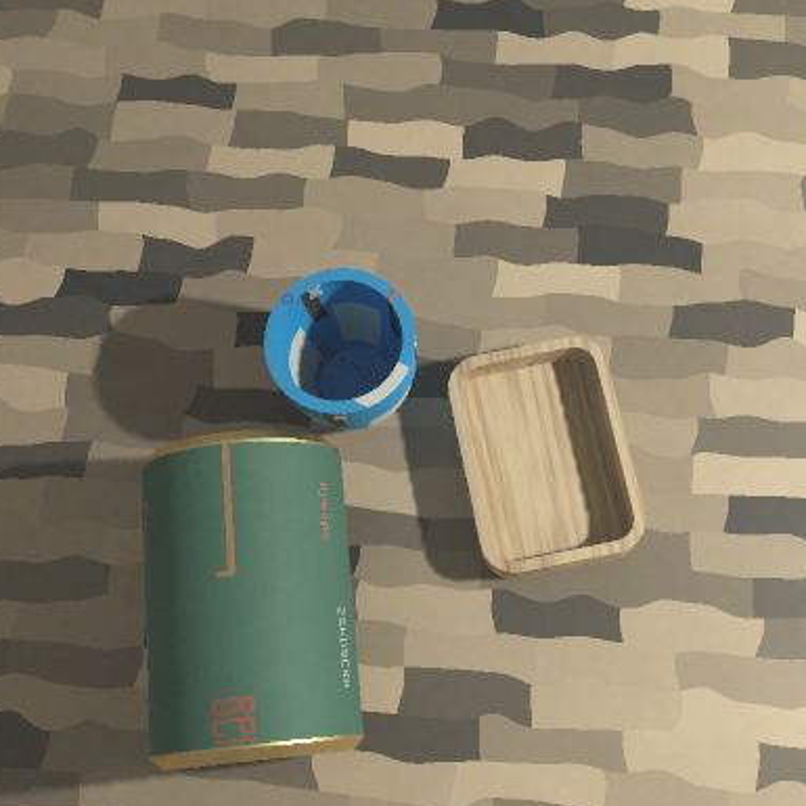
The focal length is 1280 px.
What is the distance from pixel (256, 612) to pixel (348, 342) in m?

0.13 meters

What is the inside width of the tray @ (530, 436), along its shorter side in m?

0.05 meters

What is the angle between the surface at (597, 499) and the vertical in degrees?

90°

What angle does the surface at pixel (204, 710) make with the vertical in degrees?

73°

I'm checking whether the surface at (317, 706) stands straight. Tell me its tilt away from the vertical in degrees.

47°

